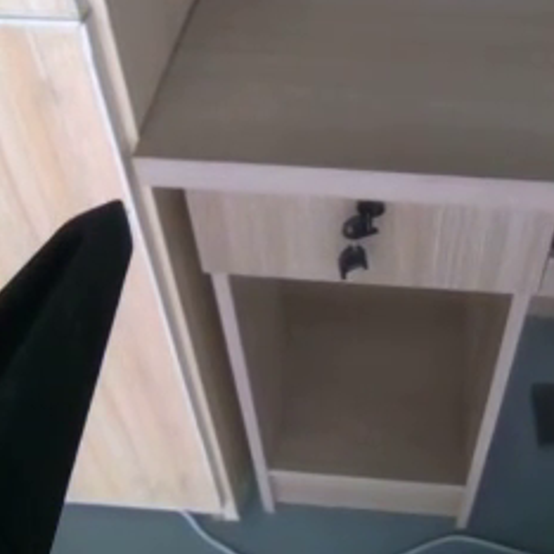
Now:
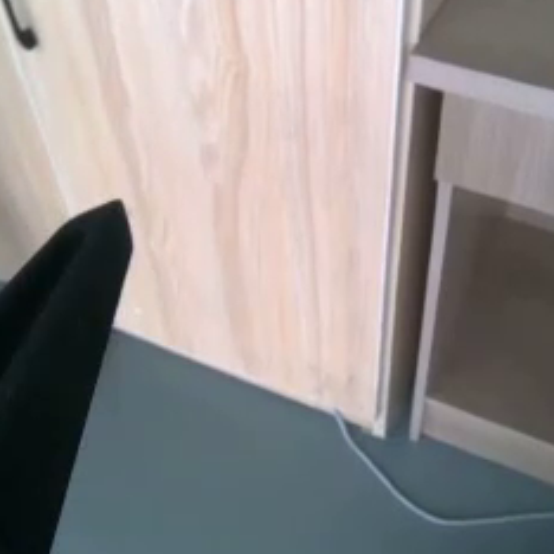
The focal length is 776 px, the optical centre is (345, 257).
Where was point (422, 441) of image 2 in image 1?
[279, 510]
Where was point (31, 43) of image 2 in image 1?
out of view
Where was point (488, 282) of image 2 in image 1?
[306, 326]
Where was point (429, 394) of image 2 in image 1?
[271, 467]
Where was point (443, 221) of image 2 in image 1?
[229, 308]
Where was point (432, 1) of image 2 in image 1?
[144, 88]
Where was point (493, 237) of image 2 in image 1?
hidden
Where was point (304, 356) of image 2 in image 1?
[125, 469]
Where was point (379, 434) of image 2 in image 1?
[232, 517]
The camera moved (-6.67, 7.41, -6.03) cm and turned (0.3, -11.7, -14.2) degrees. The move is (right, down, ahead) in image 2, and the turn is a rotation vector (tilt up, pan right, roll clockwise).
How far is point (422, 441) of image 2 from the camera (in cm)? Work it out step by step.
In image 1: (279, 510)
Lens distortion: small
With the camera's turn undone = (279, 510) rotated by (-0.3, 11.7, 14.2) degrees = (376, 509)
Shift in y = 509 - 441 = 68 px
Pixels from centre = 509 - 257 = 252 px
Depth = (focal length * move down - pixels from centre * move ahead) / shift = (776 * 7.41 - 252 * (-6.03)) / 68 = (5750.16 - (-1519.56)) / 68 = 7269.72 / 68 = 106.9 cm
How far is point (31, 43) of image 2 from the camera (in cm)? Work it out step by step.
In image 1: out of view, so can't triangulate
Estimated depth ~ 74.3 cm
